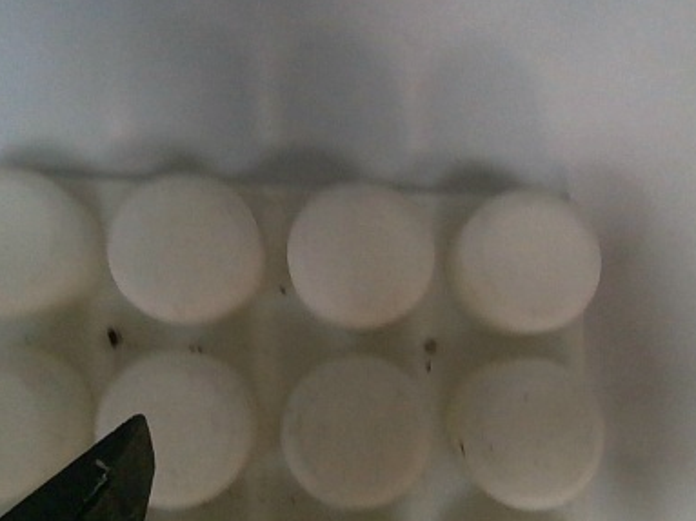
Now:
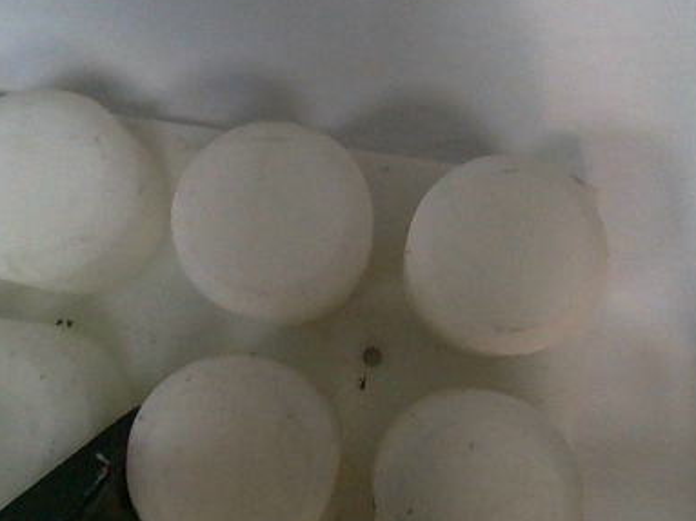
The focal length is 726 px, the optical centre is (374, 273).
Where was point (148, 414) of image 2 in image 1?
moved
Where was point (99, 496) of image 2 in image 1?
on the gripper
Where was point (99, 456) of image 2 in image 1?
on the gripper
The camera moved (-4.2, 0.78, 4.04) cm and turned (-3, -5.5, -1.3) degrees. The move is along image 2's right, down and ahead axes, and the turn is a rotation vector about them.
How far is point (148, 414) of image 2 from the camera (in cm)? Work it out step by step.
Same point in image 1: it moved, so can't triangulate
Estimated depth ~ 8.7 cm
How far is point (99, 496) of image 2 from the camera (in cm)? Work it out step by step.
Same point in image 1: it moves with the camera, so can't triangulate
Estimated depth ~ 8.3 cm
